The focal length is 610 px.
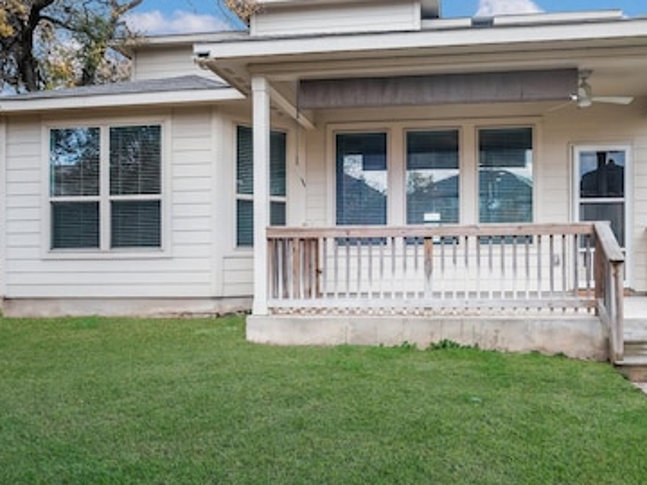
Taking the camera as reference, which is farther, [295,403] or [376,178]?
[376,178]

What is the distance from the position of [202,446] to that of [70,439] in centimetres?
78

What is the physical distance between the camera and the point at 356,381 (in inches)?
188

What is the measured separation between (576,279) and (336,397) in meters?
2.81

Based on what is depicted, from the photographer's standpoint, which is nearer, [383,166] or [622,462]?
[622,462]

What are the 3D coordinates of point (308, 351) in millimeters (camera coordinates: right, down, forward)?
(-125, 1024, 5972)

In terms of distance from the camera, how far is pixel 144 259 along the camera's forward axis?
8426mm

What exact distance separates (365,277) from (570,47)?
3.76 meters

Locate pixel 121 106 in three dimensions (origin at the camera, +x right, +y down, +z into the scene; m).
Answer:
(-2.65, -1.82, 8.26)

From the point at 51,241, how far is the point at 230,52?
13.8ft

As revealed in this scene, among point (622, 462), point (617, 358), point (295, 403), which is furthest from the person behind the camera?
point (617, 358)

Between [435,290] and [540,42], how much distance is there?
136 inches

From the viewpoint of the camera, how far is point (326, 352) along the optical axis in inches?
230

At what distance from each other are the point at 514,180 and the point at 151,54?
7527 millimetres

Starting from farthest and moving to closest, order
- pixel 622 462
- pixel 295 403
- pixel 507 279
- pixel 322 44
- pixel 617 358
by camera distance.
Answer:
pixel 507 279
pixel 322 44
pixel 617 358
pixel 295 403
pixel 622 462

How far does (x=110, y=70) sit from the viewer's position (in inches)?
630

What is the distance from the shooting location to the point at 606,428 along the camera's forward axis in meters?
3.59

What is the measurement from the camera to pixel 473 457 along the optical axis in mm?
3247

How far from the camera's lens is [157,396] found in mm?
4572

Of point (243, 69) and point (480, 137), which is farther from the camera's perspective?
point (480, 137)

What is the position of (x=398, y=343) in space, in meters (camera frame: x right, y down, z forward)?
(0.76, 1.00, 6.11)

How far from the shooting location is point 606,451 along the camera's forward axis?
323 cm

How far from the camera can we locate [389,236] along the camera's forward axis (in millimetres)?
6136
